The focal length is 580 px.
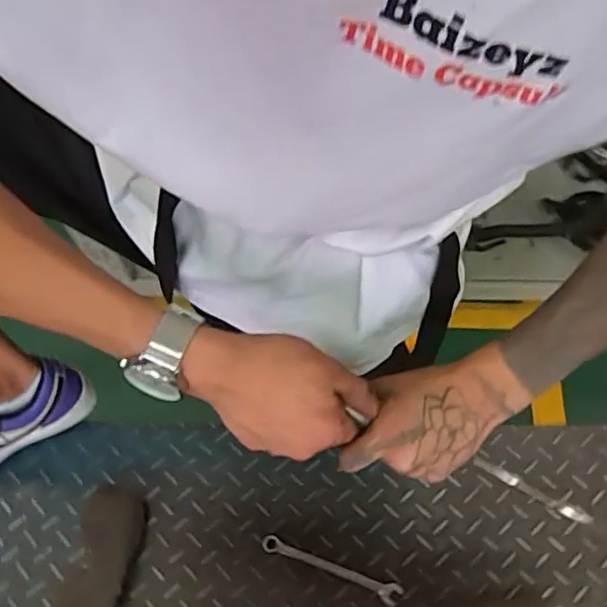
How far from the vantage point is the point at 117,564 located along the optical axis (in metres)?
0.666

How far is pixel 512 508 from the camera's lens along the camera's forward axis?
67.8cm

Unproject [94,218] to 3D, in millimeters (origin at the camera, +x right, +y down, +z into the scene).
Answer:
(-170, -63, 519)

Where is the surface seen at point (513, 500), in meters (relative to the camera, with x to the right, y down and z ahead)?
(0.267, 0.253, 0.684)

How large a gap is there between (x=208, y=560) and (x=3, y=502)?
27.1cm

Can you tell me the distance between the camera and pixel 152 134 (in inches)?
12.91

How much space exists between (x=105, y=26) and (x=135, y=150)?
0.232 ft

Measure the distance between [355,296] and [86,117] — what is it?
226mm

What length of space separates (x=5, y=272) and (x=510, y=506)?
1.987 feet

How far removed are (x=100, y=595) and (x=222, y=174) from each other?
54.2 cm

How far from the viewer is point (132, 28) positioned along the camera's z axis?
0.280 meters

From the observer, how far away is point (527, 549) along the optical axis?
0.647 m

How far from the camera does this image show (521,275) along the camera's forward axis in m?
1.633

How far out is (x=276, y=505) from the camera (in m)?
0.699

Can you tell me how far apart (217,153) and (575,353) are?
0.894 ft

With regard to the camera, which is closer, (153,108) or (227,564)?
(153,108)

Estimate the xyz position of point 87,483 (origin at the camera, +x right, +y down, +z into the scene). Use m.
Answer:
(-0.269, 0.236, 0.738)

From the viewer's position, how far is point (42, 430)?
728 mm

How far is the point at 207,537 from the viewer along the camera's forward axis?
690 millimetres
